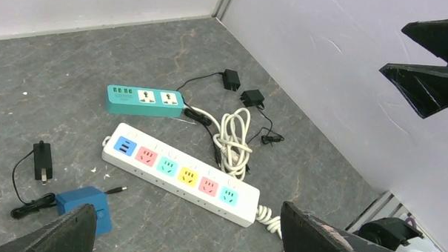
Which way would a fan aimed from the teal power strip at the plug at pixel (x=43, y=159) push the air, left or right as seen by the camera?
left
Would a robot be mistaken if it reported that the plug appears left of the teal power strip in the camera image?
no
